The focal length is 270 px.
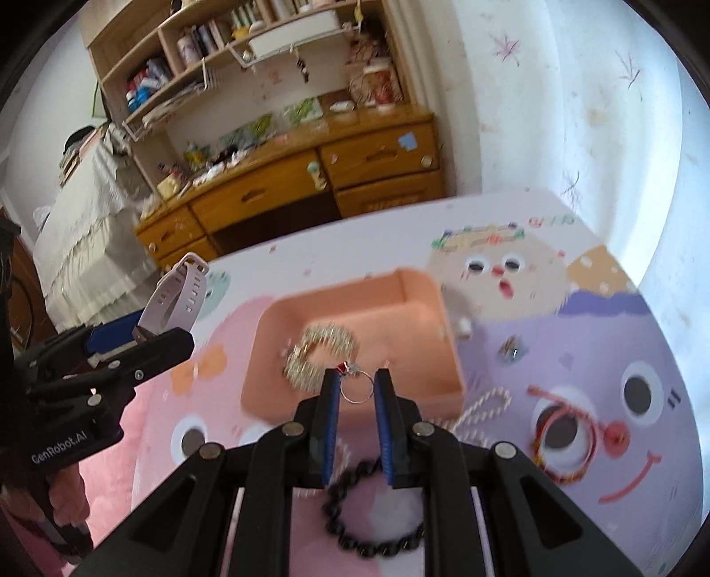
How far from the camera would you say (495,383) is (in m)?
0.202

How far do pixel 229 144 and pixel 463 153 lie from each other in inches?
44.19

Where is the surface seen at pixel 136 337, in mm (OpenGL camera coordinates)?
(-148, -21, -138)

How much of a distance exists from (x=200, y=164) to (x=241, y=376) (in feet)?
4.191

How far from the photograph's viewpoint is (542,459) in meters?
0.144

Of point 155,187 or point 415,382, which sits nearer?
point 415,382

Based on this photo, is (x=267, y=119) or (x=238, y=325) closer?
(x=238, y=325)

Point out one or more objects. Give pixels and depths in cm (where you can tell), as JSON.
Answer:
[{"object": "black bead bracelet", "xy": [372, 520]}, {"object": "red cord bracelet", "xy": [573, 444]}, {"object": "red stone", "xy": [355, 384], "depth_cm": 23.8}, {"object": "pearl necklace", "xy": [483, 408]}, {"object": "sparkly gold hair clip", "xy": [320, 350], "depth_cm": 27.3}]

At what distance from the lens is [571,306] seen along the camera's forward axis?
21.8cm

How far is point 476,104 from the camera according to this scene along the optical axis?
33.7 cm

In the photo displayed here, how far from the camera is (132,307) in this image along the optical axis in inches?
39.04

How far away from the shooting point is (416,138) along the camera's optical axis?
25.51 inches

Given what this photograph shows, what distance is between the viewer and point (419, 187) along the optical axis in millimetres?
768

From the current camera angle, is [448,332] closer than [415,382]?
Yes

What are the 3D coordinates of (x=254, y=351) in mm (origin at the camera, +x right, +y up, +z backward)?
(-96, -43, -240)

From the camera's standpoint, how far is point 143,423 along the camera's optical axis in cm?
28.3

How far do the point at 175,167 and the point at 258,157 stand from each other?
673mm

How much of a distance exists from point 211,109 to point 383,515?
4.970ft
